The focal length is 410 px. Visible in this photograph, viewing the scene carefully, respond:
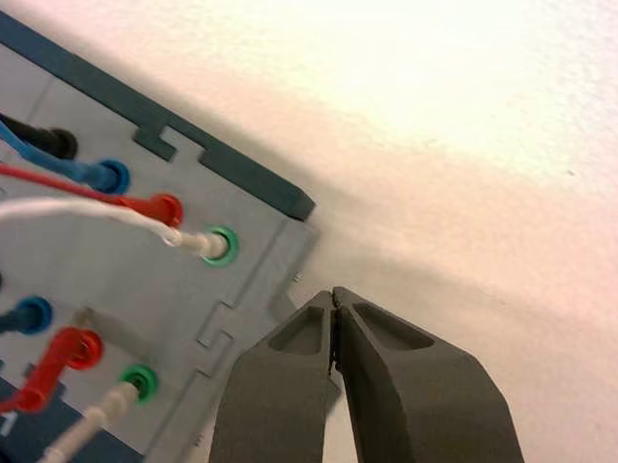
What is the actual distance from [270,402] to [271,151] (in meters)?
0.174

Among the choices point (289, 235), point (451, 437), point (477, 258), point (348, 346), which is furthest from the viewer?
point (477, 258)

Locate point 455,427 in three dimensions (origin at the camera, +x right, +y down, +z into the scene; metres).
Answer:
(0.025, 0.034, 0.070)

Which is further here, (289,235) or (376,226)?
(376,226)

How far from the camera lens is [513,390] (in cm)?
21.6

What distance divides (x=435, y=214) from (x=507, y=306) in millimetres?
62

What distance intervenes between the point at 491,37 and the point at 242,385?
0.225 metres

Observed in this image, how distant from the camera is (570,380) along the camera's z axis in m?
0.214

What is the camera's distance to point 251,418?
70 millimetres

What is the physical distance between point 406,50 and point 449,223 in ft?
0.317

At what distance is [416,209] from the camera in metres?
0.221

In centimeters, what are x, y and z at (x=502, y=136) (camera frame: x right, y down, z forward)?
(10.3, -5.1, 21.8)

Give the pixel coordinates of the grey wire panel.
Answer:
(96,280)

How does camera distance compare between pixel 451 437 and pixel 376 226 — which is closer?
pixel 451 437

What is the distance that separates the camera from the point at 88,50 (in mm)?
236

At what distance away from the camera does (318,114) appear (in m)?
0.226

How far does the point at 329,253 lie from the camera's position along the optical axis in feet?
0.735

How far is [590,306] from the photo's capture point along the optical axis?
0.214 meters
